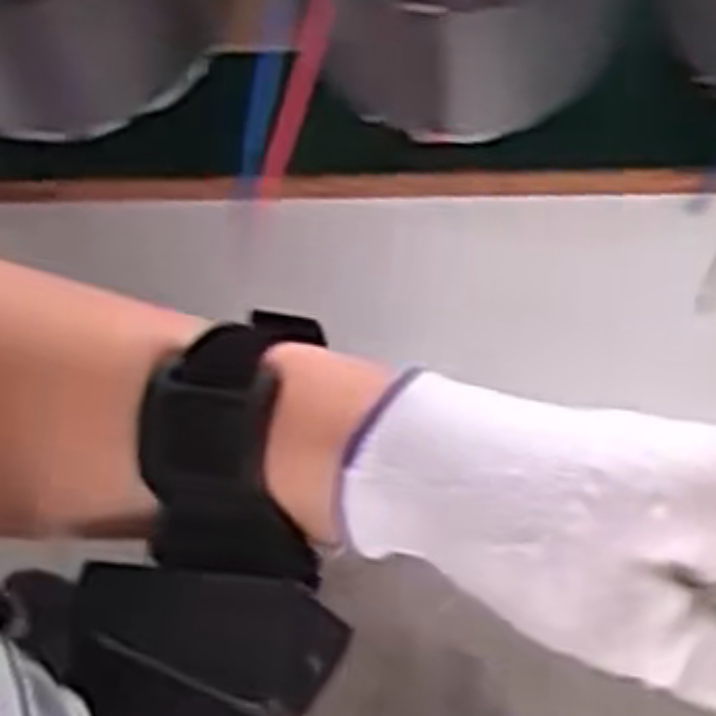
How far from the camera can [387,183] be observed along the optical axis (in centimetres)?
71.8

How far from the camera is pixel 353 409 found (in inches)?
14.28

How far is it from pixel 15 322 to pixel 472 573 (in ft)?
0.46

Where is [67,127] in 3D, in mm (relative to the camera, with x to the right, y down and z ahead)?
(-139, -111, 710)

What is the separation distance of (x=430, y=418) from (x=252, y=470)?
0.05m

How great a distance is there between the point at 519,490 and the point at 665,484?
0.03 m

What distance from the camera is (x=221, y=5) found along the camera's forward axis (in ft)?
2.34

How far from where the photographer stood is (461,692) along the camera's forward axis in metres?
1.37

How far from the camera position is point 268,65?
0.74m

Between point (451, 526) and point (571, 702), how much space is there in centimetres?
106.0

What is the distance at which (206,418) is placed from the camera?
368 millimetres

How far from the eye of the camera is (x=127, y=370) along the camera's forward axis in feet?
1.26

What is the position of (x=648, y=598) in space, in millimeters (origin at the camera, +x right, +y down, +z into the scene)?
(67, 55, 337)

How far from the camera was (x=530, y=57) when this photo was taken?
668 millimetres

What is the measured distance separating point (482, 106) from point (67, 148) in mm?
208

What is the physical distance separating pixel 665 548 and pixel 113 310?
15.8 centimetres

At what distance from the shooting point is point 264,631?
1.221ft

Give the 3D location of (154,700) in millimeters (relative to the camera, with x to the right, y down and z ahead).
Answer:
(-115, 195, 861)
